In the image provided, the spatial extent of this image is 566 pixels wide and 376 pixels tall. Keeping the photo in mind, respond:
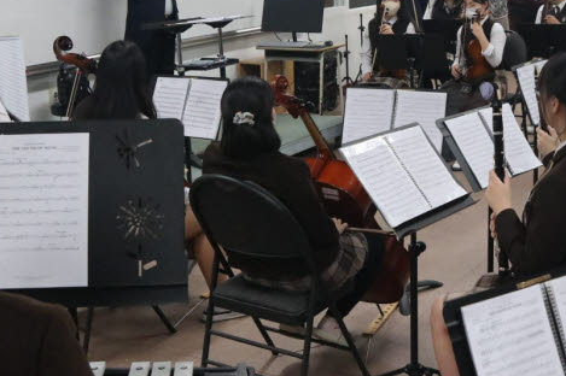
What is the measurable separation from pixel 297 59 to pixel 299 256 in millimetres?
4618

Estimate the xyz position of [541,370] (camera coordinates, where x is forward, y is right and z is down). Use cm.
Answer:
(160, 49, 35)

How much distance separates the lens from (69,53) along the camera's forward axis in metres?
4.64

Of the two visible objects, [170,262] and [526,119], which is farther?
[526,119]

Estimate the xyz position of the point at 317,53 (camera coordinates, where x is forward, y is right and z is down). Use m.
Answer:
(6.95, 0.29, -1.11)

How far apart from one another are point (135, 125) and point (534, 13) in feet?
26.5

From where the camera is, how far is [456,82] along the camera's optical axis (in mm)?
5858

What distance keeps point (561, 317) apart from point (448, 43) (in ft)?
15.0

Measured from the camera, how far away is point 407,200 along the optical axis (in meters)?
2.57

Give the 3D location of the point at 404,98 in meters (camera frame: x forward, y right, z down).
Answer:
(3.47, 0.50, -0.37)

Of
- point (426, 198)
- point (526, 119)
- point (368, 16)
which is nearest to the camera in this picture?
point (426, 198)

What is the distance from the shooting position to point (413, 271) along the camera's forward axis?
269 cm

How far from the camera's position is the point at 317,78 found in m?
7.22

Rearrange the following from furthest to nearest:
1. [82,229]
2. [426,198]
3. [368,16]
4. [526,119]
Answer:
[368,16], [526,119], [426,198], [82,229]

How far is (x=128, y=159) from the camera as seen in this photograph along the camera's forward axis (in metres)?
2.06

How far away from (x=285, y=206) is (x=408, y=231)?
378mm

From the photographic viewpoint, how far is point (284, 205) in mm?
2609

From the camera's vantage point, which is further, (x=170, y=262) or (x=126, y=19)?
(x=126, y=19)

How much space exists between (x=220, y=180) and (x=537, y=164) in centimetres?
126

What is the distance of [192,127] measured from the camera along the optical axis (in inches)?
153

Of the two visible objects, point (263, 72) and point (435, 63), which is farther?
point (263, 72)

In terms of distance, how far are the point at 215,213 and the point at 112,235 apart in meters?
0.64

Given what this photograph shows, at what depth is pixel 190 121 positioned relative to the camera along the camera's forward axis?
12.8 ft
